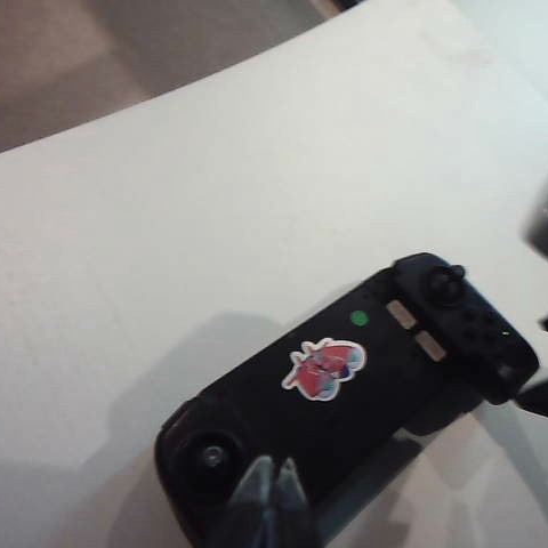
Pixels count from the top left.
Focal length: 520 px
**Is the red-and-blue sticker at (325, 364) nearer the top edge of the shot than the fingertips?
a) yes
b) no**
a

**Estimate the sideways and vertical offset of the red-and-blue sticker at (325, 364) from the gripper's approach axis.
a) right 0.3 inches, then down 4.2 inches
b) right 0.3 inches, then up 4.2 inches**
a

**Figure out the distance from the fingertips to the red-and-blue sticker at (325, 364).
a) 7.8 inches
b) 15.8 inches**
a

